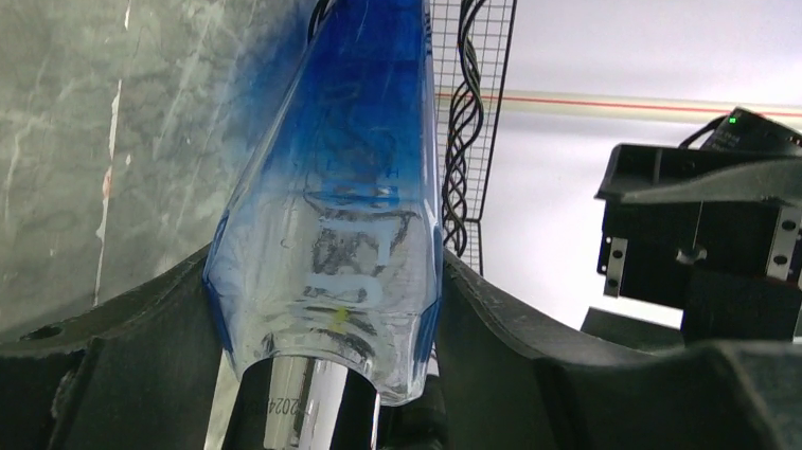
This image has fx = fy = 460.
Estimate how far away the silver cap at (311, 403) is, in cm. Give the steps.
Actual size ≈ 3.4 cm
Opposite edges: (235, 403), (379, 403)
Size in pixels = 379 - 235 = 144 px
Depth = focal length * actual size / size in pixels = 460 * 3.4 / 144 = 10.9 cm
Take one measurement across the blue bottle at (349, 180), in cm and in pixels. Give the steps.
Actual size ≈ 5.6 cm
Opposite edges: (250, 161), (439, 198)
Size in pixels = sqrt((439 - 250)^2 + (198 - 161)^2) = 193 px
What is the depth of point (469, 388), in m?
0.095
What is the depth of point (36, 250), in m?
0.119
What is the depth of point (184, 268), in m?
0.115
